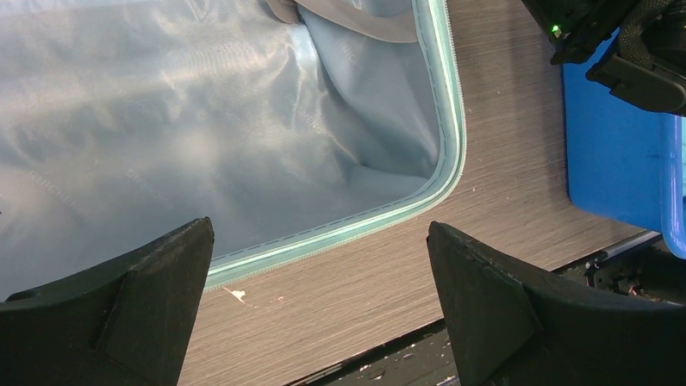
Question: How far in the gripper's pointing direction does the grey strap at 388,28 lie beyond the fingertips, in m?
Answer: In the gripper's forward direction, the gap from the tips to the grey strap at 388,28 measures 0.177 m.

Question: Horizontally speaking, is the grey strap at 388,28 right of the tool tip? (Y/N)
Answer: Y

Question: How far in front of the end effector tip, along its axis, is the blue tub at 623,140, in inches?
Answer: The fingertips would draw level with the blue tub at 623,140 after a forward move of 7.3 in.

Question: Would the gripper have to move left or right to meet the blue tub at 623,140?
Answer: Relative to my fingers, the blue tub at 623,140 is on my right.

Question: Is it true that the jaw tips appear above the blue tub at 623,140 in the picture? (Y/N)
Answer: N.

